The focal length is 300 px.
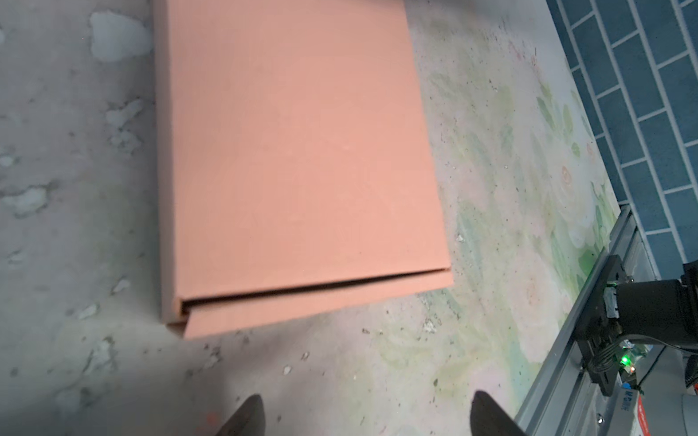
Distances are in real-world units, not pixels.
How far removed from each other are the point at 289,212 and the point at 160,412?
0.072 meters

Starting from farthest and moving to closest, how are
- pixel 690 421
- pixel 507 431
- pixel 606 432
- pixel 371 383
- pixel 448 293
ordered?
pixel 690 421
pixel 606 432
pixel 448 293
pixel 371 383
pixel 507 431

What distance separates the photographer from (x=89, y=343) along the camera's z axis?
9.1 cm

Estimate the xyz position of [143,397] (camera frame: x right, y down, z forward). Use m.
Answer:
(-0.064, 0.052, 0.094)

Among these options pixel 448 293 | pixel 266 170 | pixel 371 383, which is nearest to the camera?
pixel 266 170

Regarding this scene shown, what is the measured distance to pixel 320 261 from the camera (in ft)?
0.302

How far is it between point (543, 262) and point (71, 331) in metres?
0.329

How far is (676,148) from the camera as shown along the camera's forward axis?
1.563 ft

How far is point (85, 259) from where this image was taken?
96 mm

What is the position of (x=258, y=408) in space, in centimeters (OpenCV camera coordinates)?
(-2.6, 5.2, 8.7)

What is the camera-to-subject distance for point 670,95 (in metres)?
0.469

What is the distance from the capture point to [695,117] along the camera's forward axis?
0.452 meters

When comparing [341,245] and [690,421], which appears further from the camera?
[690,421]

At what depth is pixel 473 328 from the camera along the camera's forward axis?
0.634 ft

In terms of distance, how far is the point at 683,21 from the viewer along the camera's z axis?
44.3cm

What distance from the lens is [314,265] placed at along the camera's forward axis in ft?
0.296

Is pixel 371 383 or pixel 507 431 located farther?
pixel 371 383

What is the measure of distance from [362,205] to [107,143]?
0.089 m

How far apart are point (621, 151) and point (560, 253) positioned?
0.388m

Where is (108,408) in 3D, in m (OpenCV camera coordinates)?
(-0.070, 0.052, 0.089)

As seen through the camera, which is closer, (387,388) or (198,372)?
(198,372)

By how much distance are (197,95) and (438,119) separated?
186 millimetres

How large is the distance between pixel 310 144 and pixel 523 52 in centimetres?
40.8
